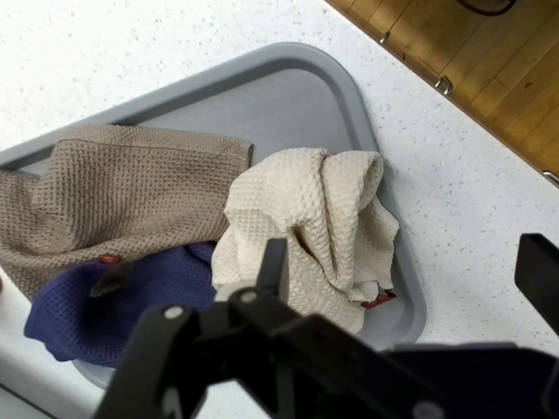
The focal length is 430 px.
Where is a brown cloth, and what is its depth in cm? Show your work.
Location: (126, 198)
Opposite edges: (92, 127), (135, 259)
Span in the image = √((135 − 92)² + (259 − 127)²) = 139 px
Physical span ≈ 11.9 cm
Distance = focal length × physical span ÷ span in the image = 430 × 11.9 ÷ 139 = 36.8 cm
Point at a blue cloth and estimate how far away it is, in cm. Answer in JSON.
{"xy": [82, 323], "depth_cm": 34.1}
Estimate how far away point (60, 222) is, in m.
0.348
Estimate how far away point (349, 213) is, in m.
0.282
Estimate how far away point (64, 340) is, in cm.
33.0
